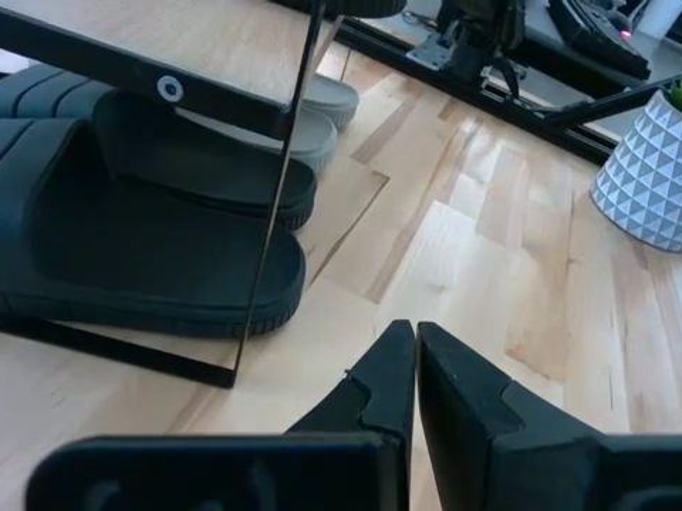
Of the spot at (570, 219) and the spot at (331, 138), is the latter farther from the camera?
No
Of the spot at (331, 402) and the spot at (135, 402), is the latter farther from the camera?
Yes
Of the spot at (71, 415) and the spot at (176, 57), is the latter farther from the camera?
No
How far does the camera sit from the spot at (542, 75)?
Approximately 85.3cm
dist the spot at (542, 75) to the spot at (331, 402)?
Approximately 94.9cm
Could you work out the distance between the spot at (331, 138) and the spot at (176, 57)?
Approximately 25.1cm
